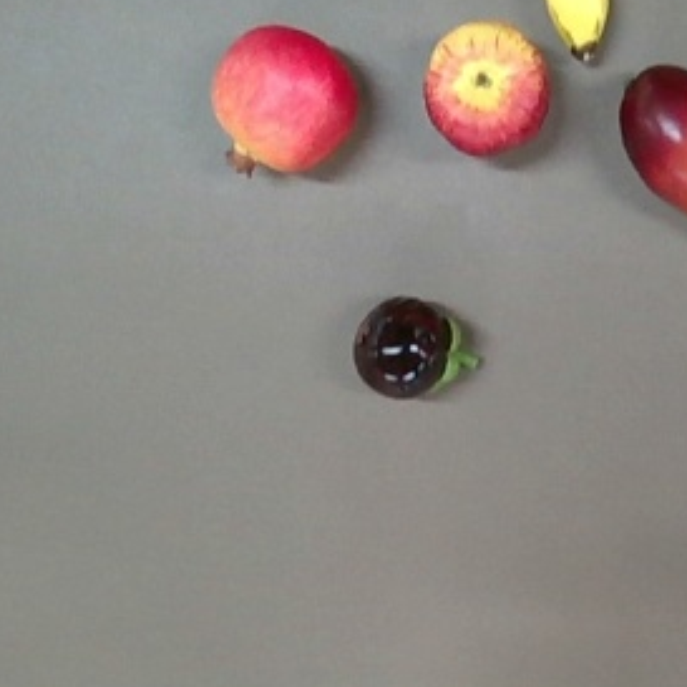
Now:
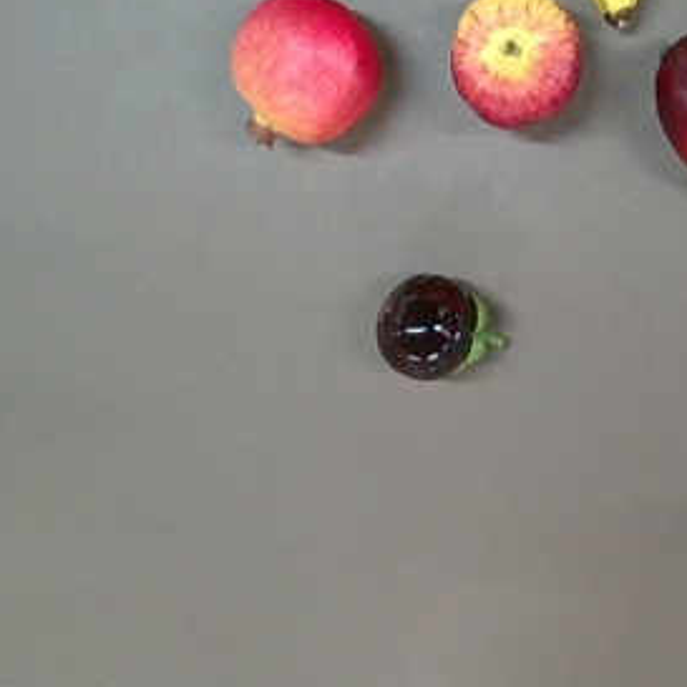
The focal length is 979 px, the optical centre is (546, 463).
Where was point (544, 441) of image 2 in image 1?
[518, 458]
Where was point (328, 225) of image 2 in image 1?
[306, 250]
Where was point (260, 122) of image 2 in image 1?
[240, 151]
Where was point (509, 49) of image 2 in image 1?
[480, 80]
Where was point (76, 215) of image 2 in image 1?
[58, 242]
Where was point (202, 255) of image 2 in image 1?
[182, 280]
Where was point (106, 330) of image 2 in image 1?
[88, 355]
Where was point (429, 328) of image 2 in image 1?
[404, 348]
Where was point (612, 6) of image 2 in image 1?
[578, 40]
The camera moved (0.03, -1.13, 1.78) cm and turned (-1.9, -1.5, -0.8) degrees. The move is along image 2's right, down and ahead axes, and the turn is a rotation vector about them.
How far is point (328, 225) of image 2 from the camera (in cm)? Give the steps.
Match in image 1: (306, 250)
Lens distortion: small
With the camera's turn undone = (306, 250) rotated by (1.9, 1.5, 0.8) degrees = (334, 214)
Shift in y = 214 - 225 = -11 px
Pixels from centre = 214 - 463 = -249 px
Depth = (focal length * move down - pixels from centre * move ahead) / shift = (979 * (-1.13) - (-249) * 1.78) / (-11) = (-1106.27 - (-443.22)) / (-11) = -663.05 / (-11) = 60.3 cm
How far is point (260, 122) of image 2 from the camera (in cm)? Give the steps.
Match in image 1: (240, 151)
Lens distortion: small
With the camera's turn undone = (240, 151) rotated by (1.9, 1.5, 0.8) degrees = (269, 113)
Shift in x = 269 - 260 = 9 px, too small to triangulate
Depth by eye ~ 54.2 cm
